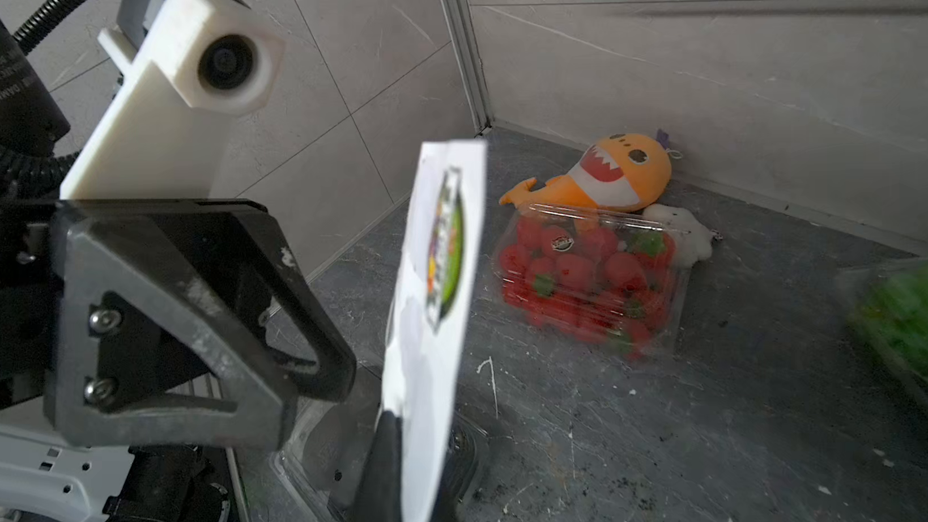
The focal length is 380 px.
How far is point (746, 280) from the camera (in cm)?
42.9
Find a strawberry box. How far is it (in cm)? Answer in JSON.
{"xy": [588, 278], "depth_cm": 43.7}
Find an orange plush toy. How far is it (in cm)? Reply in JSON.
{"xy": [618, 178], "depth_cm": 49.5}
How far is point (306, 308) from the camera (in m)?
0.134
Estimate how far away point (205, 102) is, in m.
0.130
